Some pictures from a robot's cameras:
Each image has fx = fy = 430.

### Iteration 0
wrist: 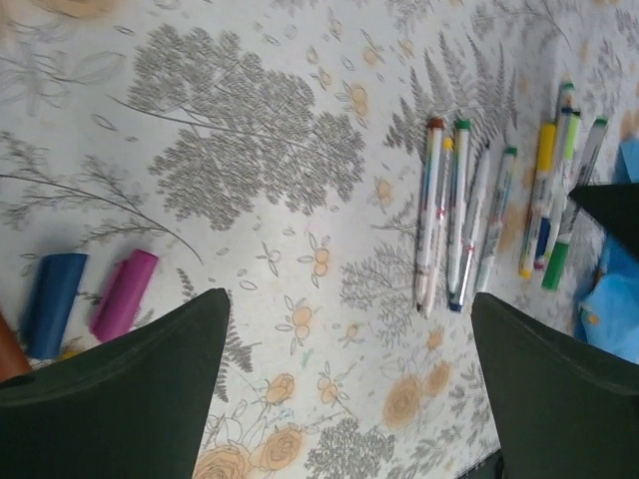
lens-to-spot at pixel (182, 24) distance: 188 mm
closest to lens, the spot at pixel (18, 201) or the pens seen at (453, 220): the spot at pixel (18, 201)

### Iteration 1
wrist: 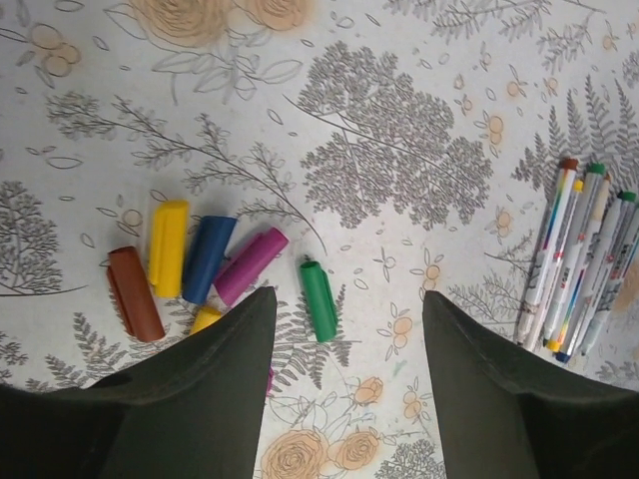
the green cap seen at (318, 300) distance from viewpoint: 217 mm
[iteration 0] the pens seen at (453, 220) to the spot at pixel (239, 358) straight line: 181 mm
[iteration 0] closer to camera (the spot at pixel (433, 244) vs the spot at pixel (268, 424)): the spot at pixel (268, 424)
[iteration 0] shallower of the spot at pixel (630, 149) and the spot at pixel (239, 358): the spot at pixel (239, 358)
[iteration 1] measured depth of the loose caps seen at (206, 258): 193 mm
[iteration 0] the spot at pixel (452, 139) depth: 303 mm
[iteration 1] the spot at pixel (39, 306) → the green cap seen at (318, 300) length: 118 mm
